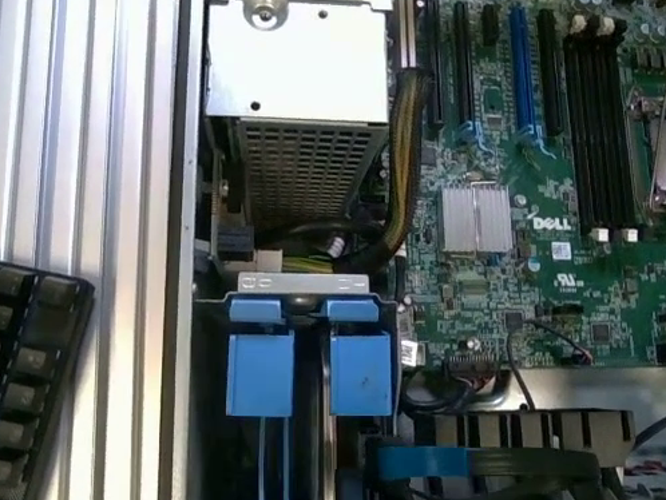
> Please compare pixel (94,412) and pixel (312,155) and say which is nearer to the camera.
A) pixel (94,412) B) pixel (312,155)
B)
> Identify whichever of pixel (274,88) and pixel (107,72) lies farther from the camera.
A) pixel (107,72) B) pixel (274,88)
A)
> I'm trying to tell which is farther from the camera, pixel (90,376) or pixel (625,30).
A) pixel (90,376) B) pixel (625,30)
B)
